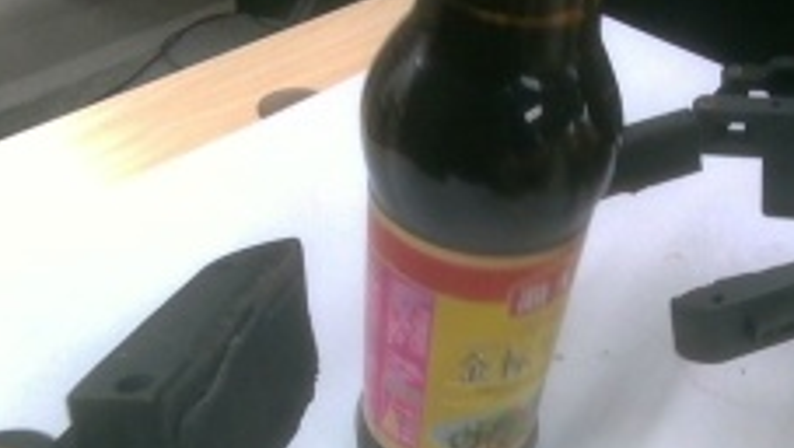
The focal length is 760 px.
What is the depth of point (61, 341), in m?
0.305
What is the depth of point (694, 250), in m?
0.407
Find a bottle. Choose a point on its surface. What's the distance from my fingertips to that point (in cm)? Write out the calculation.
Where the fingertips would meet: at (575, 288), depth ≈ 11.4 cm
Bottle: at (491, 113), depth ≈ 16.4 cm
Forward = object depth - fingertip depth = 16.4 - 11.4 = 5.0 cm
Right of the fingertips ≈ -1.4 cm
Down from the fingertips ≈ -3.4 cm
Total distance = √(forward² + right² + down²) = √(5.0² + (-1.4)² + (-3.4)²) = 6.2 cm
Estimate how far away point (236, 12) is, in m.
1.881
